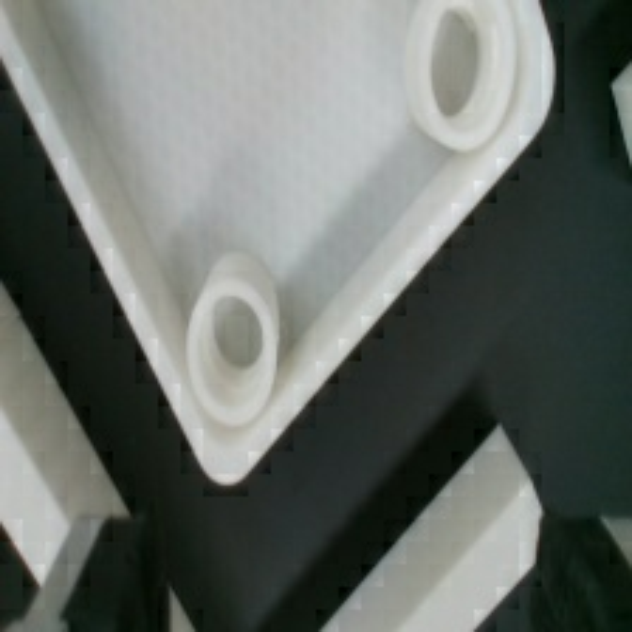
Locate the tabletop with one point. (396, 365)
